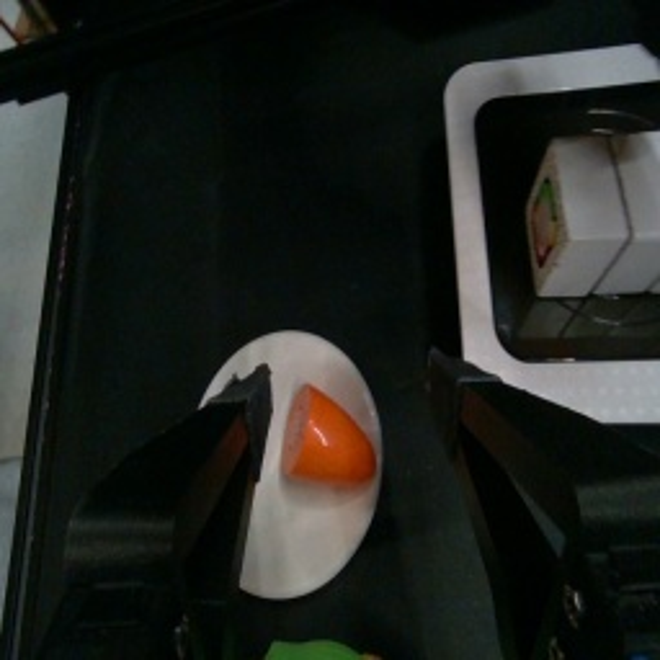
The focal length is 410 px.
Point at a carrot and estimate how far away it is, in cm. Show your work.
Pixel: (320, 442)
Edges: (288, 429), (369, 442)
Size in the image = sqrt((369 - 288)^2 + (442 - 429)^2) = 82 px
Actual size ≈ 4.0 cm
Distance from the camera = focal length * actual size / size in the image = 410 * 4.0 / 82 = 20.0 cm
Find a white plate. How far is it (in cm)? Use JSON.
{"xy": [300, 534], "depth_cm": 19.2}
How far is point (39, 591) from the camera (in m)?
0.201
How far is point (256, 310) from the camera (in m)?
0.233
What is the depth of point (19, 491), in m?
0.216
